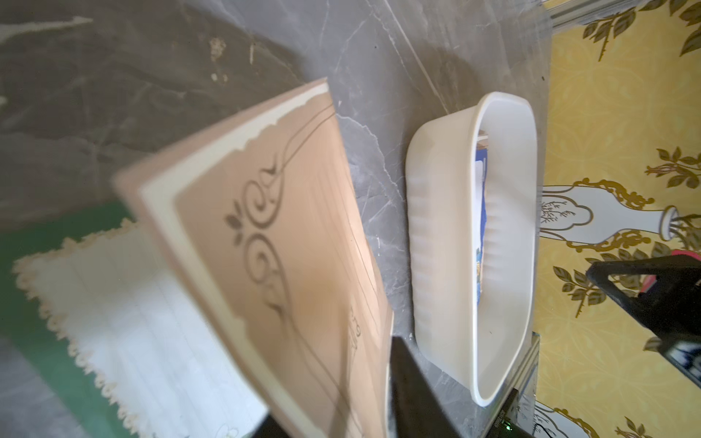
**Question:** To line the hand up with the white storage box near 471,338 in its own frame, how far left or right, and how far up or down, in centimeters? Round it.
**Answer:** Go 9 centimeters to the right and 7 centimeters down.

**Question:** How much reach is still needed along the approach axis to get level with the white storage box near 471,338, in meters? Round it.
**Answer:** The white storage box near 471,338 is 0.06 meters ahead.

